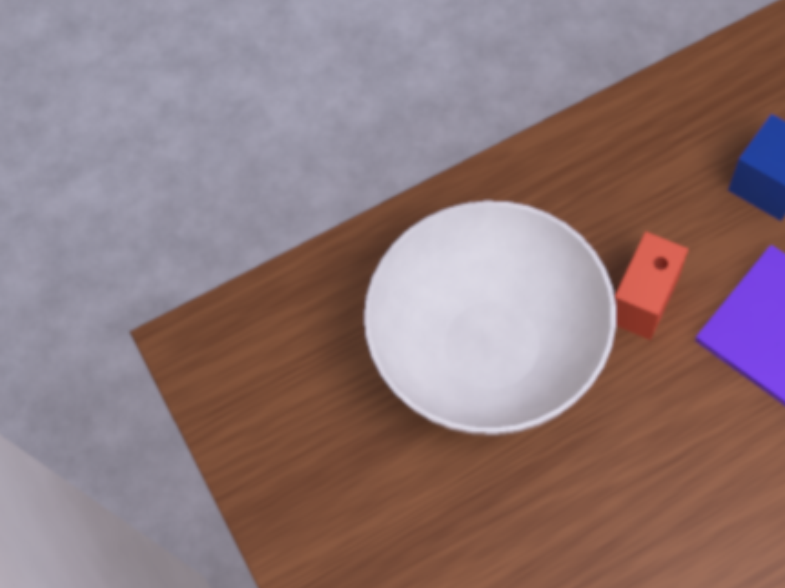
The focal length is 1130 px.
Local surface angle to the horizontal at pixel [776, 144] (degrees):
0
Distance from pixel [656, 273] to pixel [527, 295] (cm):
10.8
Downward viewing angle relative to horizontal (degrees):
65
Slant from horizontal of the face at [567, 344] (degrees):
40
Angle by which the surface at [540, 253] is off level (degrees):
57
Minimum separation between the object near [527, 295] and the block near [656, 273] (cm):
0.7
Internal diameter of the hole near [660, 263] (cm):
1.2
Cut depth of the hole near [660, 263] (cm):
1.5
